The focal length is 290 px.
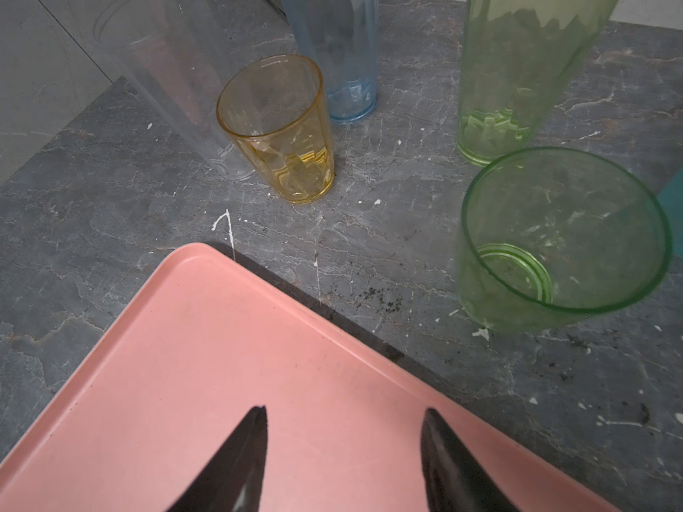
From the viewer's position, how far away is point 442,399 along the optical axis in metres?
0.182

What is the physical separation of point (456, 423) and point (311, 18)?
288 mm

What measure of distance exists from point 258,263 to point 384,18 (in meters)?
0.350

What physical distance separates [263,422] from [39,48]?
2.120ft

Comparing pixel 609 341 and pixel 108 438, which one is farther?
pixel 108 438

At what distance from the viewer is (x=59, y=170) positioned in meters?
0.383

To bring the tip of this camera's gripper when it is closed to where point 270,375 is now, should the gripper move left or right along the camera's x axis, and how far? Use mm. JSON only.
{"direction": "left", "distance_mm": 53}

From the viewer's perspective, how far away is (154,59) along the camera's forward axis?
19.5cm

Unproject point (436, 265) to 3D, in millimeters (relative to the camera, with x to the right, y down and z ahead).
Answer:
(76, 7, 229)

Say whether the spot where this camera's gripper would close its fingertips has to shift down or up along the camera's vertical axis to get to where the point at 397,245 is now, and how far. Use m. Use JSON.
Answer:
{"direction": "up", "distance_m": 0.058}

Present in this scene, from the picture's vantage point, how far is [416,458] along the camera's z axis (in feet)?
0.586

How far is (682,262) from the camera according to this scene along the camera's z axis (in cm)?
19.7

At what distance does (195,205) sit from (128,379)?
163 millimetres

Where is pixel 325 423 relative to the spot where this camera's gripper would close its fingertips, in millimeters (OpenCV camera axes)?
(-10, 57, 102)

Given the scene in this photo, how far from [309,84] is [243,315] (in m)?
0.183

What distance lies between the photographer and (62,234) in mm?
330

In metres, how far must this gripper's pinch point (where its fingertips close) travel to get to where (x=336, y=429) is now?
0.116

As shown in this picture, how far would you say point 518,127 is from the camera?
21.4 cm

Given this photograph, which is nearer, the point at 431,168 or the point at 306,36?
the point at 306,36

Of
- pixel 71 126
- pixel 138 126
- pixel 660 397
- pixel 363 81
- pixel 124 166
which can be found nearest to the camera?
pixel 660 397

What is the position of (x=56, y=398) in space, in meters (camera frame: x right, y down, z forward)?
(-0.229, 0.107, 0.231)

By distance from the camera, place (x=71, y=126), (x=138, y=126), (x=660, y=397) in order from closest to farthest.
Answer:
(x=660, y=397), (x=138, y=126), (x=71, y=126)

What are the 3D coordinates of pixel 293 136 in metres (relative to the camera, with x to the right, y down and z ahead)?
(-0.034, -0.078, 0.200)

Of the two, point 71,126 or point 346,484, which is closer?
point 346,484

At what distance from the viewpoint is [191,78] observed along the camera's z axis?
0.214m

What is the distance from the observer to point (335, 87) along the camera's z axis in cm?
27.5

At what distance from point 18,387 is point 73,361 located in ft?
0.182
